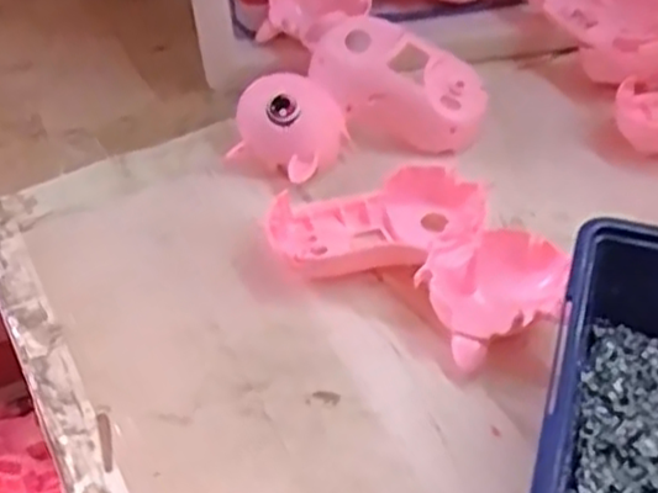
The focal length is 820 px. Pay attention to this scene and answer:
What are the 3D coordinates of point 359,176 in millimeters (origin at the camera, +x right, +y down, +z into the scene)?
(19, -43, 504)

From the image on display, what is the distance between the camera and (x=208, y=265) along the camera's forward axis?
461 mm

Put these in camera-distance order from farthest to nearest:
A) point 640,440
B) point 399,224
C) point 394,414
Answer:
point 399,224, point 394,414, point 640,440

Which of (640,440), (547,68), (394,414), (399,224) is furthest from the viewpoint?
(547,68)

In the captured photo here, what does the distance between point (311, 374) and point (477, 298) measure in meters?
0.10

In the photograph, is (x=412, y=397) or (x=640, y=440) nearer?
(x=640, y=440)

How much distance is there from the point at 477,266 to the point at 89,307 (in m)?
0.21

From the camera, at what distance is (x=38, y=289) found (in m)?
0.45

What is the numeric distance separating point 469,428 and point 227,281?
0.503 ft

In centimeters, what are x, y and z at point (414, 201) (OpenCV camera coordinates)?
(4.8, -2.5, 46.3)

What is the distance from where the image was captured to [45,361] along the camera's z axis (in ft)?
1.35

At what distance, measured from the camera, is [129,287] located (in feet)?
1.48

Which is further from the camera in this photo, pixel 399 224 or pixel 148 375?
pixel 399 224

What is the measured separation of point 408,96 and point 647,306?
0.654 feet

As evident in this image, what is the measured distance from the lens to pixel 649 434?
0.35 m

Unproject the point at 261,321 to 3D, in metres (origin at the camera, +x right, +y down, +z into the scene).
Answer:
(-0.036, 0.039, 0.429)

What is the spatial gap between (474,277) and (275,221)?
11.0 centimetres

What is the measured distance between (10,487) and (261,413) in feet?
1.27

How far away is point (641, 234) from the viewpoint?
35.3 centimetres

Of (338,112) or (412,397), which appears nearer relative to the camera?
(412,397)

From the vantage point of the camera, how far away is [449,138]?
0.50m

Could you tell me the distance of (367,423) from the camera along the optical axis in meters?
0.39

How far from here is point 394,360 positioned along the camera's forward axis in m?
0.41
